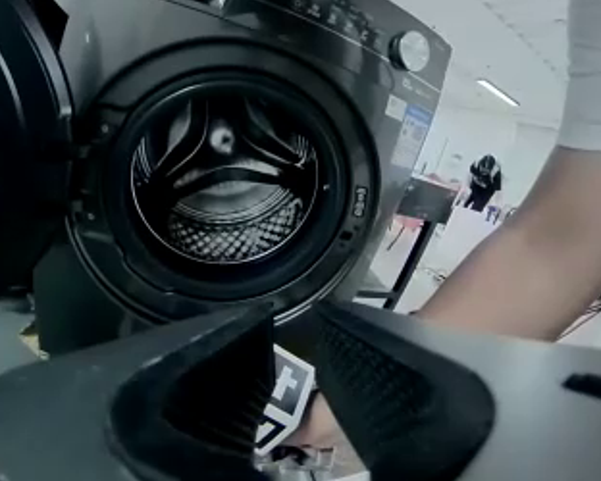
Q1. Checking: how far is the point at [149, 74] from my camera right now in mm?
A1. 302 millimeters.

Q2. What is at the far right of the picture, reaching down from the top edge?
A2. It is a person's bare arm with a light-coloured short sleeve.

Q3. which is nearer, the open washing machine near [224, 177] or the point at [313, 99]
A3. The point at [313, 99].

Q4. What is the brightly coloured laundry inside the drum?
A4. No laundry is visible; the drum looks empty.

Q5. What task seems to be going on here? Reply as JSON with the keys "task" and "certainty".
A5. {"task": "using a gripper at a front-loading washing machine, perhaps to load or unload it", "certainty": "low"}

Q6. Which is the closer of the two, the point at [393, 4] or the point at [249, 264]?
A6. The point at [393, 4].

